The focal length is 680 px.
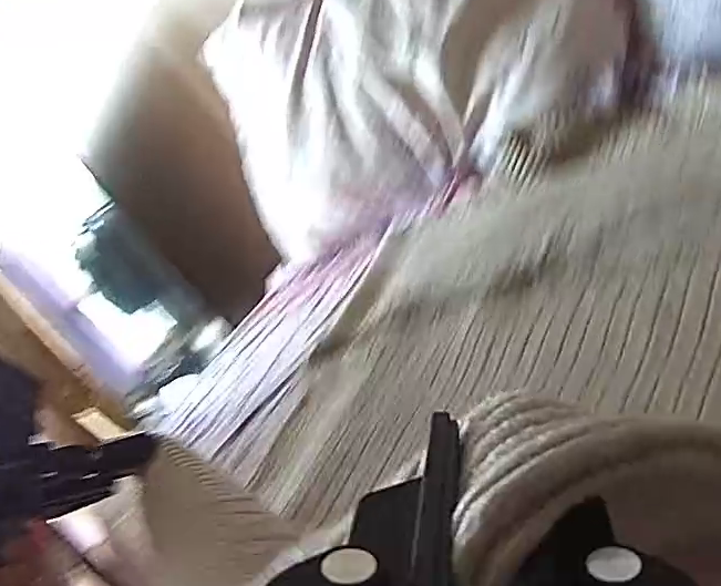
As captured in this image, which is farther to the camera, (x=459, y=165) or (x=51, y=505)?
(x=459, y=165)

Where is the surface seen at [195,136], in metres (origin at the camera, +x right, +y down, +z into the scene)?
(-0.292, -0.266, 1.137)

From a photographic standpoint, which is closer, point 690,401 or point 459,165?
point 690,401

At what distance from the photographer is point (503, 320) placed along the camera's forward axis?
0.413 meters

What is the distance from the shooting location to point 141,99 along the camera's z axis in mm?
1144

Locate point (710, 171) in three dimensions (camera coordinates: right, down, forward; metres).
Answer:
(0.204, -0.072, 0.357)

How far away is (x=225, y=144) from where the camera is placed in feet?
3.648

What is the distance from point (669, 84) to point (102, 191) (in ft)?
3.471

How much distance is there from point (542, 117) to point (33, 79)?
1250 mm

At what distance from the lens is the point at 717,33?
0.404 metres

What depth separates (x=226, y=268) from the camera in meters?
1.317

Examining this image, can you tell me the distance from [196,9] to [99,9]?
0.254 m

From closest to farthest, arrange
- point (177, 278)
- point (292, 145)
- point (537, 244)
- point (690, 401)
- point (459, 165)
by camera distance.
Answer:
point (690, 401) → point (537, 244) → point (459, 165) → point (292, 145) → point (177, 278)

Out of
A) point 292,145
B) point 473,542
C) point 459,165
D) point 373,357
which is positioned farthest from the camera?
point 292,145

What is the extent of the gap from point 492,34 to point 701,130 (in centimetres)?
19.6

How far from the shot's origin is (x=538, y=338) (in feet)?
1.220

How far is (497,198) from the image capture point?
0.556 meters

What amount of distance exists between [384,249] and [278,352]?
166 mm

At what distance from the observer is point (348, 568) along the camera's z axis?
8.0 centimetres

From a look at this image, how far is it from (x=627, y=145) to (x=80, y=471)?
43.0 centimetres

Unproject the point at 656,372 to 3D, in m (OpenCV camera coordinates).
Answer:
(0.130, 0.037, 0.280)

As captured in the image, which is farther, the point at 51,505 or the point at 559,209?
the point at 559,209

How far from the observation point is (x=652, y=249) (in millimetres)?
347
